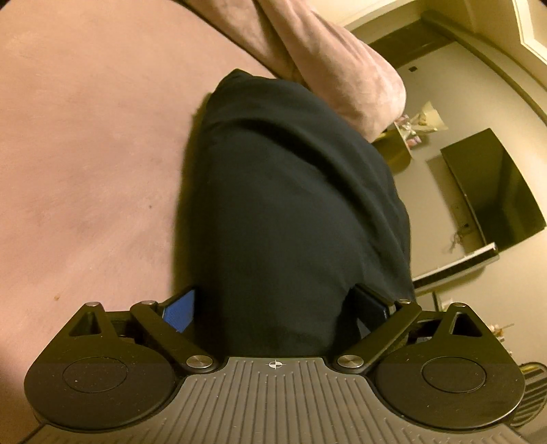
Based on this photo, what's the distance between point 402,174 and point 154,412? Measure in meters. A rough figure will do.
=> 2.34
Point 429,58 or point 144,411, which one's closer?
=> point 144,411
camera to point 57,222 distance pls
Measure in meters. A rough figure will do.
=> 0.11
